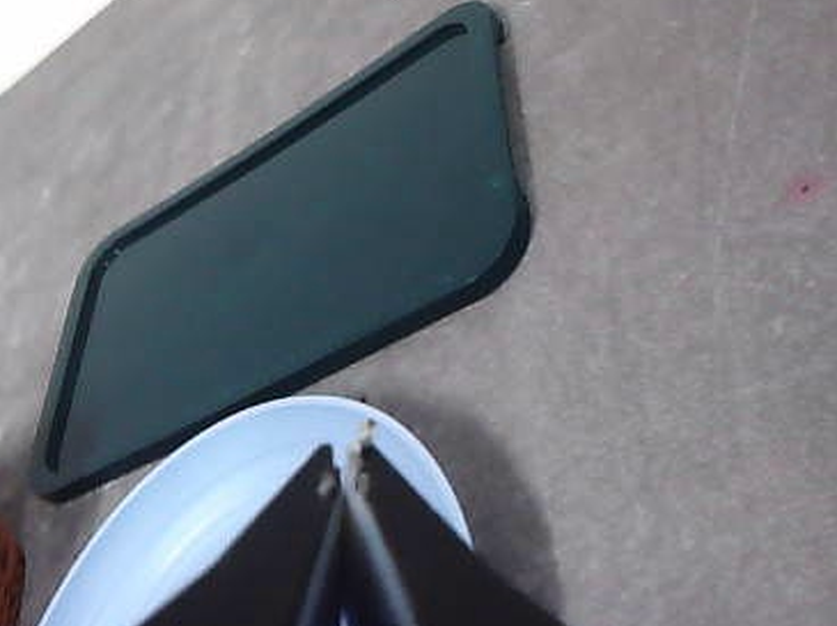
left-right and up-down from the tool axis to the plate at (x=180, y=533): left: 6.0 centimeters; down: 15.5 centimeters
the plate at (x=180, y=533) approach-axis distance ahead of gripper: 20.4 centimeters
